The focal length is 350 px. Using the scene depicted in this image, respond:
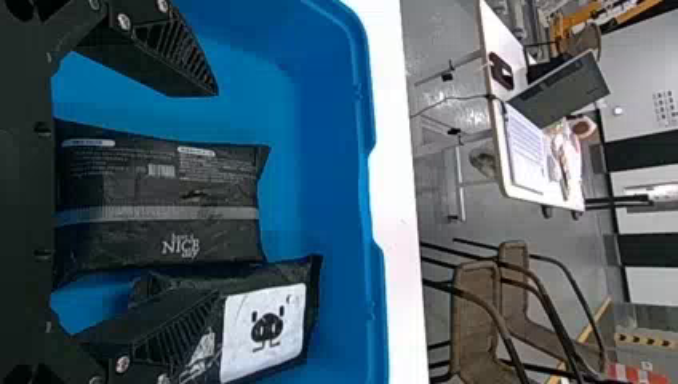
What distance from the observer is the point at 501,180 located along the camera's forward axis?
0.920 metres

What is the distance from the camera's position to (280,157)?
0.312 m

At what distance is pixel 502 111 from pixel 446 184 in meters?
1.252

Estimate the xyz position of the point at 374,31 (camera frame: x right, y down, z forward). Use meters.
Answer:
(0.042, -0.213, 0.461)

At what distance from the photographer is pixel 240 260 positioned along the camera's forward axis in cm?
23.3

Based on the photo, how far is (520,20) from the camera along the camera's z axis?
393.7 cm

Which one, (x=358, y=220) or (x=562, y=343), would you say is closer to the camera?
(x=358, y=220)

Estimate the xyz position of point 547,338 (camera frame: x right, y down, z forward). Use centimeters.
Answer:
(86.8, 63.0, 146.5)

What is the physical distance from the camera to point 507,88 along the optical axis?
1047mm

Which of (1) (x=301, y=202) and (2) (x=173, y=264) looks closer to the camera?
(2) (x=173, y=264)

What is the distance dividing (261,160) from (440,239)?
1.929 metres

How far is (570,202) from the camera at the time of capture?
148.6 centimetres

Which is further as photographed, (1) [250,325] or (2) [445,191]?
(2) [445,191]

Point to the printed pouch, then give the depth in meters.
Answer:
(159, 192), 0.198 meters

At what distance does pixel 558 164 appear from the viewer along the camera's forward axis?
1386 mm

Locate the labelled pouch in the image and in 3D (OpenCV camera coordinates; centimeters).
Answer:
(264, 328), at (-5.4, 9.4, 23.4)

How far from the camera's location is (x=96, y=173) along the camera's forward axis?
179 millimetres

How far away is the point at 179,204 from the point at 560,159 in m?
1.586

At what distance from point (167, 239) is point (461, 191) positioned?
82.39 inches
